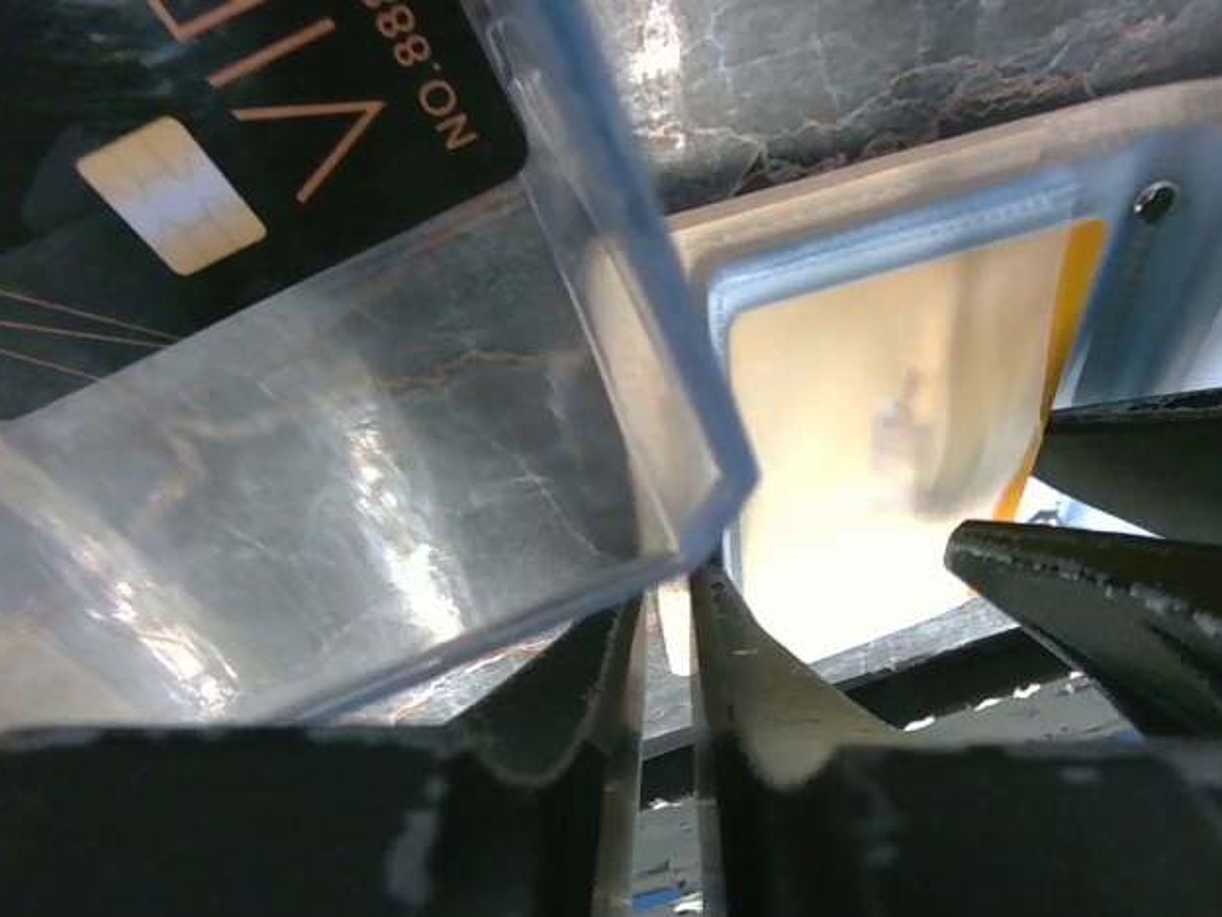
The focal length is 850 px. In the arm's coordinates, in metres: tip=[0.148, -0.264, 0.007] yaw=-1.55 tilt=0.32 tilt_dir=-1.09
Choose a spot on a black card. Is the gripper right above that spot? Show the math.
Black card: at (124, 157)
Where the gripper would land: (664, 573)
Offset right in the image ≈ -0.049 m
Offset up in the image ≈ 0.089 m
Image right, in the arm's axes = (cos(yaw), sin(yaw)) = (cos(-1.55), sin(-1.55)) = (0.021, -1.000)
Image up, in the arm's axes = (-sin(yaw), cos(yaw)) = (1.000, 0.021)
Move = offset right * image right + offset up * image up = -0.049 * (0.021, -1.000) + 0.089 * (1.000, 0.021) = (0.088, 0.051) m
Target = tip + move = (0.148, -0.264) + (0.088, 0.051) = (0.236, -0.213) m
Distance to move = sqrt(0.088^2 + 0.051^2) = 0.102 m
Lined up (within 0.02 m)? 0.102 >= 0.02, so no
